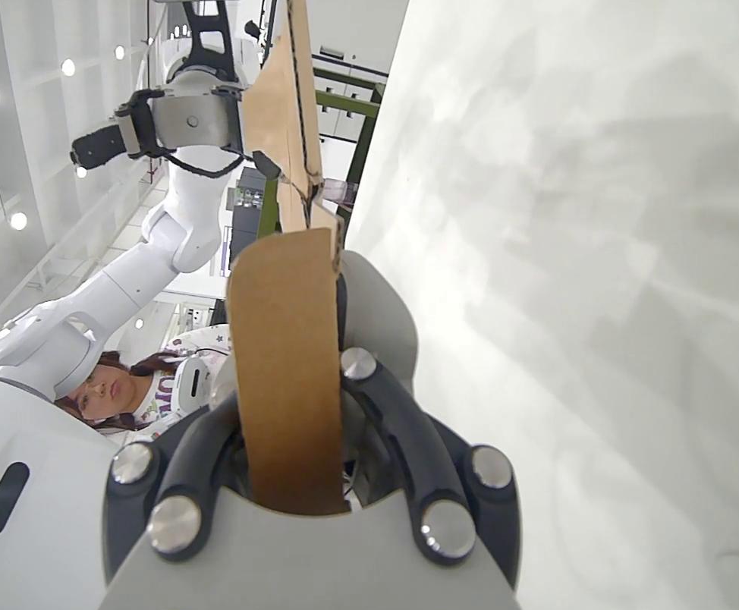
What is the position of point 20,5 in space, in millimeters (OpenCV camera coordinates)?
(-4031, -3446, 3217)

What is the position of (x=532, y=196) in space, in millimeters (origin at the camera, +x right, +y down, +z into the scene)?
(112, -76, 254)

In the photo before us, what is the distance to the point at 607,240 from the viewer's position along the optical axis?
7.82 inches

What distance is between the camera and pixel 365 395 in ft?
0.27

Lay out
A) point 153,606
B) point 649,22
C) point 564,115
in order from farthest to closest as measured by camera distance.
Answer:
point 564,115 > point 649,22 > point 153,606

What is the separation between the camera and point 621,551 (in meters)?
0.18

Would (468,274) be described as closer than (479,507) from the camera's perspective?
No

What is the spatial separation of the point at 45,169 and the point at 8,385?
5.73m

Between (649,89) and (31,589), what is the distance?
0.60 m

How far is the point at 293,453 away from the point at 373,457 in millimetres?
18

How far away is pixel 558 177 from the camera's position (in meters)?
0.23

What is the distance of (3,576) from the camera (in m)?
0.29

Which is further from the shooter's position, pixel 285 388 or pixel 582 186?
pixel 582 186

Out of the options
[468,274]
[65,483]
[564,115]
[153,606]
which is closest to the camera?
[153,606]

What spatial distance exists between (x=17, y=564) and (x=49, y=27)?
6220 millimetres

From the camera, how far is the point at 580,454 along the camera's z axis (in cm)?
20.7

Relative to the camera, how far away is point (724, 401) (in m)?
0.14

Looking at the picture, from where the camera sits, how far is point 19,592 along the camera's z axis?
29.3 cm

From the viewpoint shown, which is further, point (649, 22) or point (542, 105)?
point (542, 105)

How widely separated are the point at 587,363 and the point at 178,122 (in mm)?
313

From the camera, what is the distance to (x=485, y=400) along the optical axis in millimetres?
291

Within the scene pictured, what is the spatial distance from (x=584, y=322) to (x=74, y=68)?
21.643 feet

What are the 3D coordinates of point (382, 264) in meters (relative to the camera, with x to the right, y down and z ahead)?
(0.018, -0.062, 0.532)
